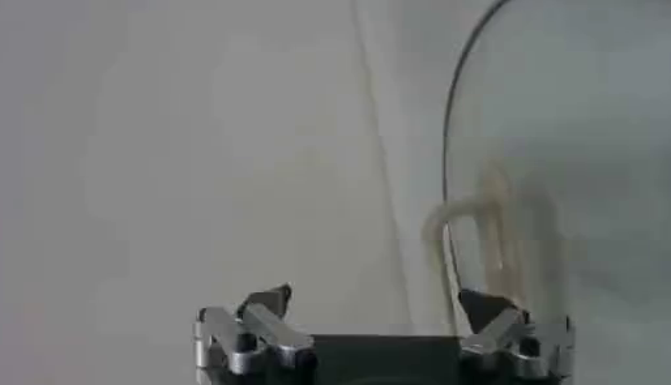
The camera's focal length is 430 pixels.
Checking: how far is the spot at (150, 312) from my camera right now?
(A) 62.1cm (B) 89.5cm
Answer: (A)
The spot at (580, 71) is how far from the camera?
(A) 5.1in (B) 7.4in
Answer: (B)
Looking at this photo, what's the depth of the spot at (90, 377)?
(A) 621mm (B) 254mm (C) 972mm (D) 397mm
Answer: (A)
